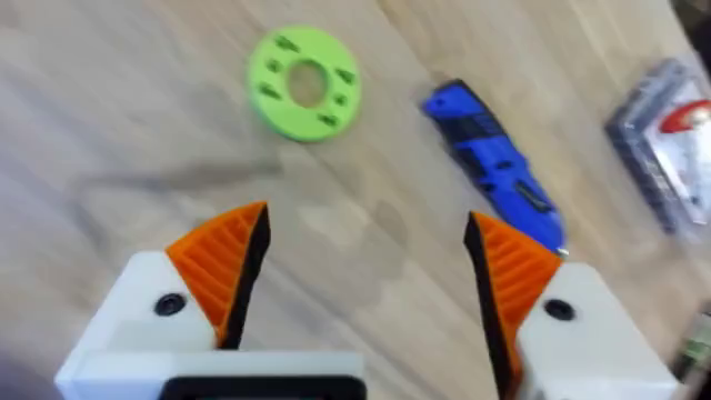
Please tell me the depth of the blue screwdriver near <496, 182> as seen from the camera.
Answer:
378 mm
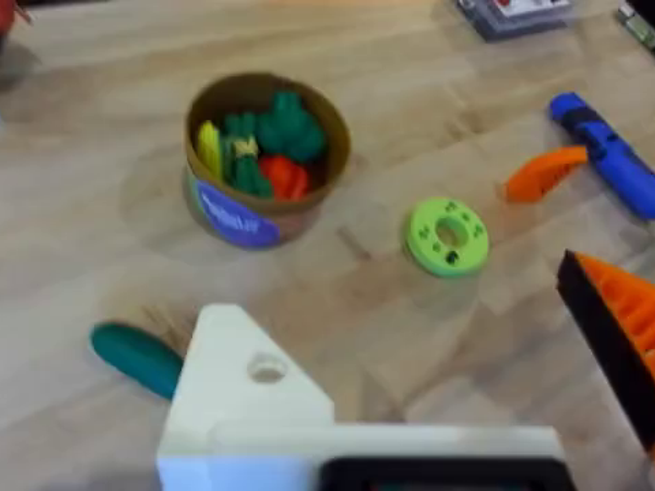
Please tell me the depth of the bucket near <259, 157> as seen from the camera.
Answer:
451 mm
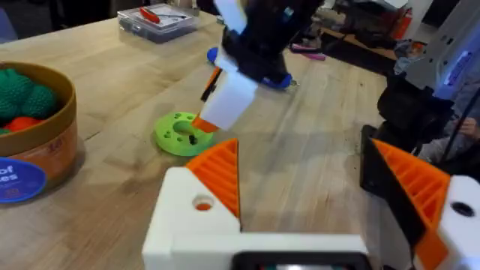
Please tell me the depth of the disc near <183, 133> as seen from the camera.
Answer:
429 mm
